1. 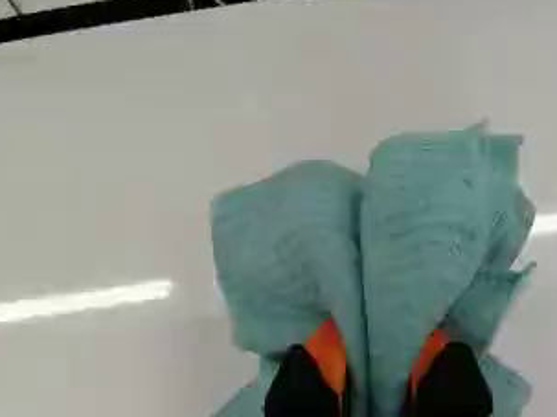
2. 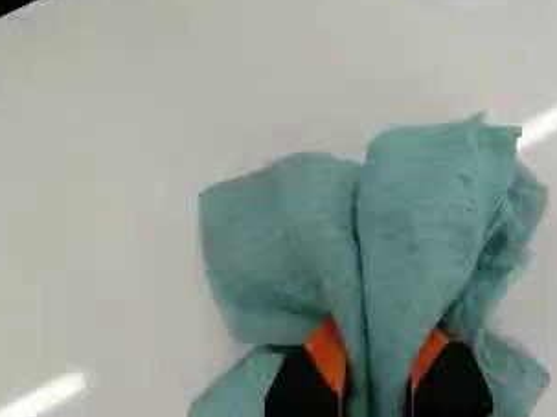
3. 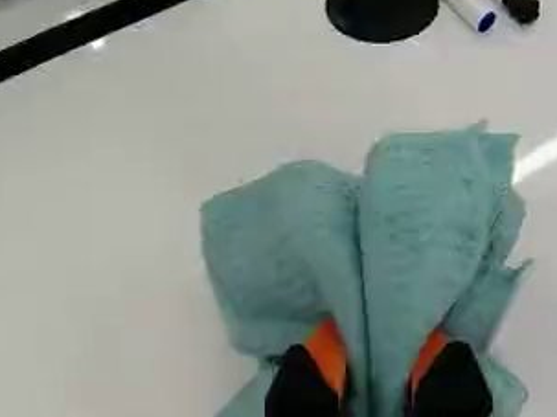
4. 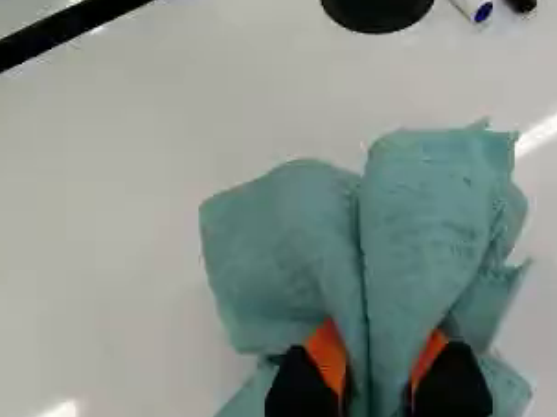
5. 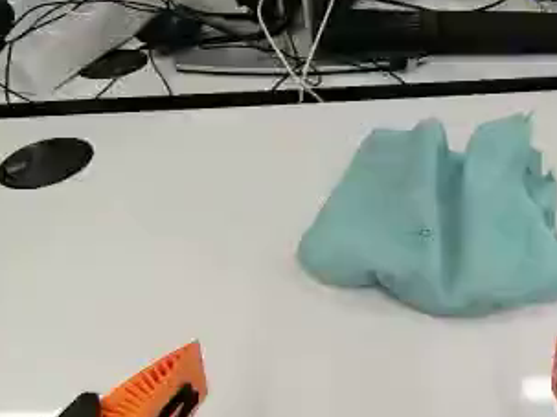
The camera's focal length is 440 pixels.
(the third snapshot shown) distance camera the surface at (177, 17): Depth: 39.7 cm.
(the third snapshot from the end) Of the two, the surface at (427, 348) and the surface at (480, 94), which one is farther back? The surface at (480, 94) lies farther out.
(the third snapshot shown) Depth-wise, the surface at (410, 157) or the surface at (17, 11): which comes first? Looks like the surface at (410, 157).
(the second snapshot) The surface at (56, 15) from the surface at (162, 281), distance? They're about 20.8 cm apart.
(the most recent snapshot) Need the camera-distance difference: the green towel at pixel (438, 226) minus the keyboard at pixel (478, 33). My estimate is -26.7 cm.
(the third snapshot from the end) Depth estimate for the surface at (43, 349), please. 26.9 cm.
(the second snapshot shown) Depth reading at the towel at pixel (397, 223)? Maybe 13.0 cm.
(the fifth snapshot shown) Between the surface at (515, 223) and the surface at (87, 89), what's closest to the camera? I'd say the surface at (515, 223).
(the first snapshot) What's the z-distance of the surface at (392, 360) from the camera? 11.6 cm or so.
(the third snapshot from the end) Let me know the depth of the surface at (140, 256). I'd estimate 28.9 cm.
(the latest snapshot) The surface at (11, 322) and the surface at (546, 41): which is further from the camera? I think the surface at (546, 41).
